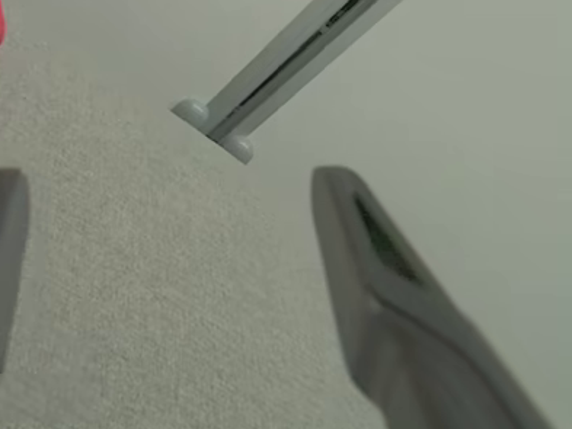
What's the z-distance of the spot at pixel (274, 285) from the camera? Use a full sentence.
In camera coordinates, the spot at pixel (274, 285) has a depth of 14.8 inches.

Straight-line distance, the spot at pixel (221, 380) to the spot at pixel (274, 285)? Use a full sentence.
In the real scene, the spot at pixel (221, 380) and the spot at pixel (274, 285) are separated by 3.6 inches, point to point.

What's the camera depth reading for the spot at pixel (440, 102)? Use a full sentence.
Judging by eye, the spot at pixel (440, 102) is 33.2 inches from the camera.

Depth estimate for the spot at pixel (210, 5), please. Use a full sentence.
The camera is separated from the spot at pixel (210, 5) by 29.0 inches.

